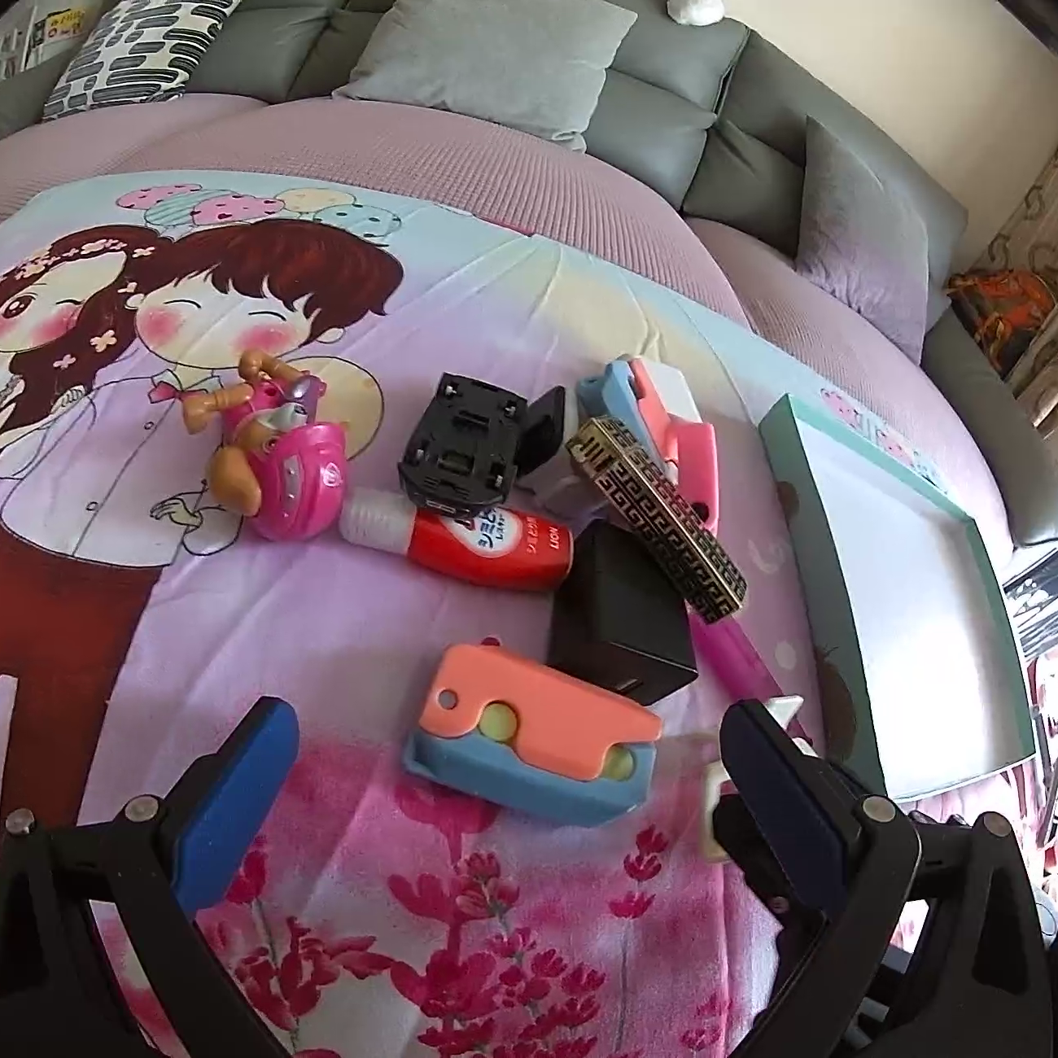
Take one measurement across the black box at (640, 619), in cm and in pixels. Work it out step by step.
Real size ~ 4.6 cm
Edges: (560, 587), (690, 639)
Size in the image = sqrt((690 - 560)**2 + (639 - 587)**2) = 140 px
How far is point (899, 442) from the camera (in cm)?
40.4
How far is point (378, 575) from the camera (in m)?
0.15
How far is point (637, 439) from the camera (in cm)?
17.8
